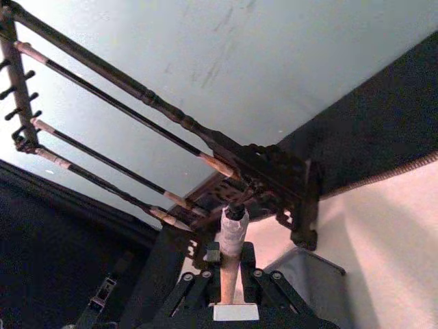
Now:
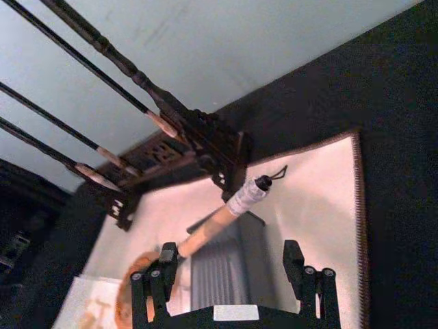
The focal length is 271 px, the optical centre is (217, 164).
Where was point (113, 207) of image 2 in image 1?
[189, 247]
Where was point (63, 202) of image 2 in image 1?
[153, 240]
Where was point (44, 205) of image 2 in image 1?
[138, 243]
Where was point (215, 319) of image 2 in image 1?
on the gripper
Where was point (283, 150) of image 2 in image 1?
[360, 178]
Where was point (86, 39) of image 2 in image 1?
[135, 96]
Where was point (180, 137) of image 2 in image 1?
[236, 176]
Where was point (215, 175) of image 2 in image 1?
[280, 213]
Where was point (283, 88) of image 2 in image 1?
[353, 104]
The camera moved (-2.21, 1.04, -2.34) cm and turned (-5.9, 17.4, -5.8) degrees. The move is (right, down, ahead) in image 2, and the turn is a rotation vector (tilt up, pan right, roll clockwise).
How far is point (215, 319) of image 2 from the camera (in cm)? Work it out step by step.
In image 1: it moves with the camera, so can't triangulate
Depth by eye: about 9.6 cm
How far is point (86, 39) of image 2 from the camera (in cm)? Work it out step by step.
In image 1: (135, 96)
Lens distortion: small
With the camera's turn undone = (135, 96) rotated by (5.9, -17.4, 5.8) degrees = (38, 38)
Disparity in x = 38 - 86 = -48 px
Pixels from centre = 38 - 217 = -179 px
Depth = (focal length * move right - pixels from centre * move ahead) / disparity = (271 * (-2.21) - (-179) * (-2.34)) / (-48) = (-598.91 - 418.86) / (-48) = -1017.77 / (-48) = 21.2 cm
